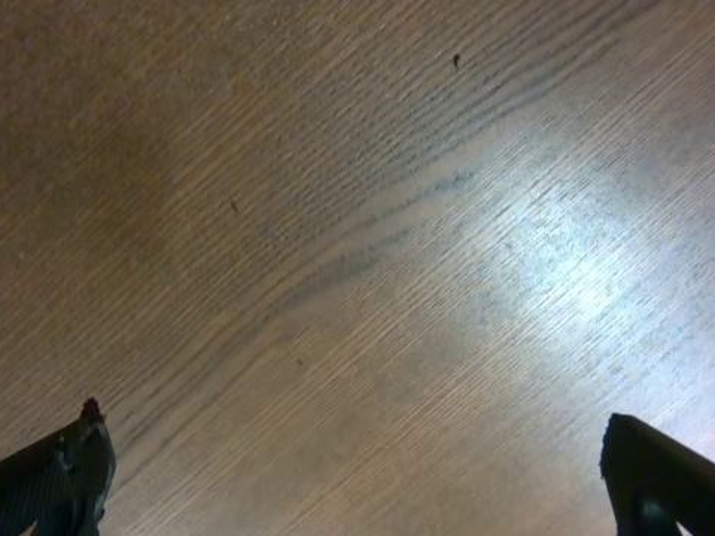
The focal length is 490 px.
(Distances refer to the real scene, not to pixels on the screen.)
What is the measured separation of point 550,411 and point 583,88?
0.499 feet

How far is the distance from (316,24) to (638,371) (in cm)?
22.7

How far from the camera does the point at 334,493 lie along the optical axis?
0.22 meters

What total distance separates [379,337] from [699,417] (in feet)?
0.67

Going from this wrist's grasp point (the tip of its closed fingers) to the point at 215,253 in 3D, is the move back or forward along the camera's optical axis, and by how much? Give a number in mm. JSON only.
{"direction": "forward", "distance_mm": 79}

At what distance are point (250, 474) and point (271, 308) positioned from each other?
3.07 inches

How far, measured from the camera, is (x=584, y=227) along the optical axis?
213 millimetres

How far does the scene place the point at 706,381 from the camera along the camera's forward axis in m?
0.27

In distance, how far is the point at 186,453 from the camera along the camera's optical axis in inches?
7.76

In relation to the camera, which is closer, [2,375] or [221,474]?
[2,375]

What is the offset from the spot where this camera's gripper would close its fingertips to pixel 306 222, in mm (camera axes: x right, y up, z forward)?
(-17, 51, 85)

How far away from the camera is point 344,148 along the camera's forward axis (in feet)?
0.57

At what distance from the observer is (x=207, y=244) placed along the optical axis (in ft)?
0.57

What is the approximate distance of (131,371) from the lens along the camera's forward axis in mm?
180

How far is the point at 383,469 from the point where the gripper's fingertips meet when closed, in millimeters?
146

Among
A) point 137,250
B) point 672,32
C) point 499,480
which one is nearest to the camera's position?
point 137,250

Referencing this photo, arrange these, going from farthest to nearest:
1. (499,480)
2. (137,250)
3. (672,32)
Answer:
1. (499,480)
2. (672,32)
3. (137,250)

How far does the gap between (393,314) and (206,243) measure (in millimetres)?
81

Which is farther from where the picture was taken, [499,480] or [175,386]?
[499,480]

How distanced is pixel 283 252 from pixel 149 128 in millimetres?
62

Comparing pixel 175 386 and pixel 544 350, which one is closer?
pixel 175 386

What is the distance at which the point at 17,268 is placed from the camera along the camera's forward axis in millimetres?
158

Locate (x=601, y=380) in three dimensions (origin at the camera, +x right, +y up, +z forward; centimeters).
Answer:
(12.3, -5.7, 24.6)

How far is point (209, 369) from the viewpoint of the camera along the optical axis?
188 mm

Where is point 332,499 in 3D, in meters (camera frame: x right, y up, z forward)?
(-0.012, -0.108, 0.225)

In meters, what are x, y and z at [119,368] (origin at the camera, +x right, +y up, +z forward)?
(-0.089, -0.038, 0.179)

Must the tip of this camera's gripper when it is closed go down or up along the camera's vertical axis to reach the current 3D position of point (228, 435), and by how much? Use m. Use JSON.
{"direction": "down", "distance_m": 0.035}
